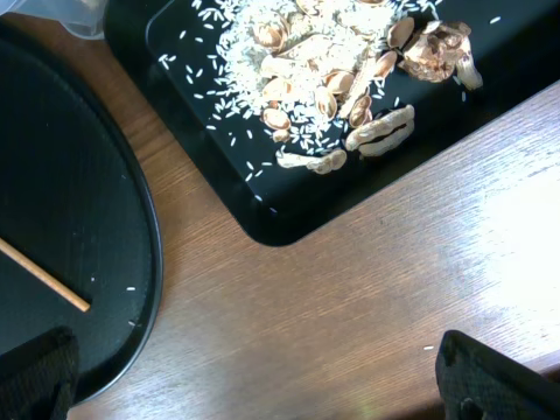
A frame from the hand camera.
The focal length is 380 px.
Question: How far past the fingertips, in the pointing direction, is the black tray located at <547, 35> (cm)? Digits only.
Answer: 18.4

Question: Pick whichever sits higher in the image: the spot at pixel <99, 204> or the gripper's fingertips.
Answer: the spot at pixel <99, 204>

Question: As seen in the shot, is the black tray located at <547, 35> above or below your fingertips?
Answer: above

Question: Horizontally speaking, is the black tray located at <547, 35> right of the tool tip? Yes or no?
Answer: yes

